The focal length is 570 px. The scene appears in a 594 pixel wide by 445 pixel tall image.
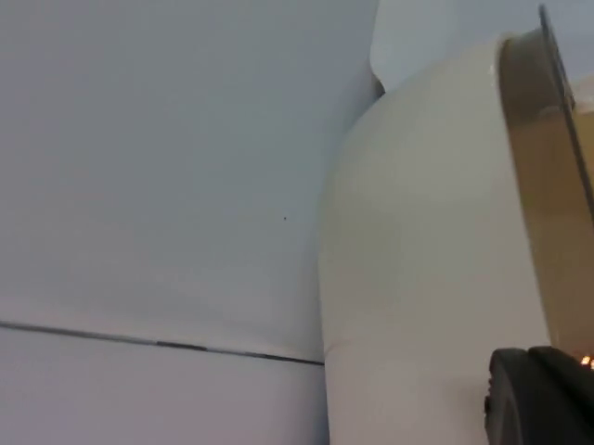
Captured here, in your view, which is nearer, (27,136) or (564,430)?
(564,430)

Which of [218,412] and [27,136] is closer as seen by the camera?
[27,136]

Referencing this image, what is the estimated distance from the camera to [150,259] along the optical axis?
374 millimetres

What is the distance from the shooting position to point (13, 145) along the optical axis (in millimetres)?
291

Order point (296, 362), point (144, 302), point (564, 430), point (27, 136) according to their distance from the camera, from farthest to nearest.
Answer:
point (296, 362) > point (144, 302) > point (27, 136) > point (564, 430)

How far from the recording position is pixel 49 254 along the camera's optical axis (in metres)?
0.313

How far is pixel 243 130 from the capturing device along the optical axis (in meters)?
0.446

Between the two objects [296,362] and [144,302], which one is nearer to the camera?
[144,302]

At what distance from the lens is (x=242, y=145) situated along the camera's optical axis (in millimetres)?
446

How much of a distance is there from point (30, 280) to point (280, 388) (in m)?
0.233

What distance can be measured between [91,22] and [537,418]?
321mm

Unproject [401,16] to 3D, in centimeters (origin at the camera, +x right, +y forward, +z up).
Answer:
(9.2, 52.7, 19.9)

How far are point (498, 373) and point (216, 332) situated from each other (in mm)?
321

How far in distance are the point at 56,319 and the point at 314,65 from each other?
326mm

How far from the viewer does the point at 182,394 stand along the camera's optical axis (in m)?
0.381

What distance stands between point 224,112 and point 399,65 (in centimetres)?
18.1

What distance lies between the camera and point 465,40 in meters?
0.482

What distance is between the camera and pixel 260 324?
460mm

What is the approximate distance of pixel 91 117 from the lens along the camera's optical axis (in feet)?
1.084

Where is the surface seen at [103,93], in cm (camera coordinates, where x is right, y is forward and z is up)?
(-11.5, 33.6, 8.2)

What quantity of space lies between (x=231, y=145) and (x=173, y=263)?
0.105 metres

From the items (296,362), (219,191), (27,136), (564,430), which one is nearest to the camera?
(564,430)

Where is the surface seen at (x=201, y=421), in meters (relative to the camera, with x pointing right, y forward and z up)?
(-0.068, 0.397, -0.131)
